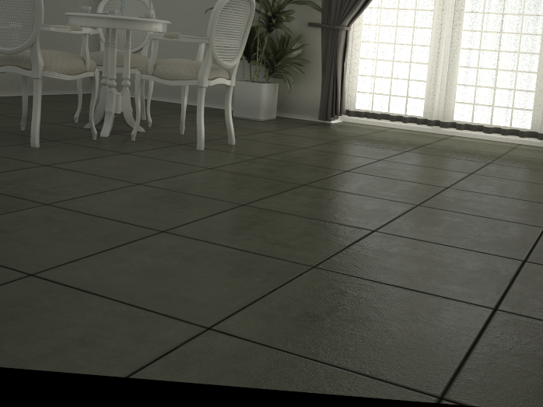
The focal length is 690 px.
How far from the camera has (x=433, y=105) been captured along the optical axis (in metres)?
6.15

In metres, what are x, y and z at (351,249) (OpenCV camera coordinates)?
(0.29, 0.17, 2.53)

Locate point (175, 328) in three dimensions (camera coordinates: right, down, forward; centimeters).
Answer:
(-24, 30, 176)

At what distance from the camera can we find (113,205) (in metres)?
2.90

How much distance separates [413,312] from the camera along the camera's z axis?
6.46 ft

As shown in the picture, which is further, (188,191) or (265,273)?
(188,191)

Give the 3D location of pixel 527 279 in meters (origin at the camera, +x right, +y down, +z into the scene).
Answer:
(0.86, 0.25, 2.33)

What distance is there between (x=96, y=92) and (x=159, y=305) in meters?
2.90

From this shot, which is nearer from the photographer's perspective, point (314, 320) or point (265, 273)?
point (314, 320)

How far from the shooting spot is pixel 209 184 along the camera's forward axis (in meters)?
3.47

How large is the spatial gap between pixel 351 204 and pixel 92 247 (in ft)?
4.40

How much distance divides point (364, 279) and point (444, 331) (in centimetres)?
40

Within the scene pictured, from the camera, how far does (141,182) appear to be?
133 inches

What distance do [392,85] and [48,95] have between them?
3661mm

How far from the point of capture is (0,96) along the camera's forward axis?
681 centimetres

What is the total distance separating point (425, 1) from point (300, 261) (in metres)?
4.46

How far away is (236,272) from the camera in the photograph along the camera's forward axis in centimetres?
219

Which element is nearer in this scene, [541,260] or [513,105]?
[541,260]

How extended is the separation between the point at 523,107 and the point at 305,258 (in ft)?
13.4

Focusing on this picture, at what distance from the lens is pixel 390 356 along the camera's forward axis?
168 centimetres

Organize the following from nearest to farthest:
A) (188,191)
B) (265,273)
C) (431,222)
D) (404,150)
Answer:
(265,273) < (431,222) < (188,191) < (404,150)

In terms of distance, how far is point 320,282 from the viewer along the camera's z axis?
7.07 ft

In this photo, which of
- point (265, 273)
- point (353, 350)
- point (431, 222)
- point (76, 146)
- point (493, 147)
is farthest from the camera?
point (493, 147)
